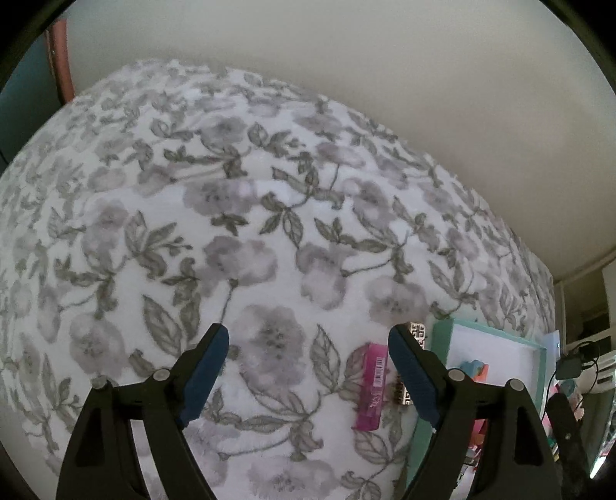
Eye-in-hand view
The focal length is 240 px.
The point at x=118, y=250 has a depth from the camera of 6.9 inches.
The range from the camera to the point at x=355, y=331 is 8.1 inches.
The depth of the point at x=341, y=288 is 8.6 inches.
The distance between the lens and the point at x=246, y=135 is 10.5 inches.
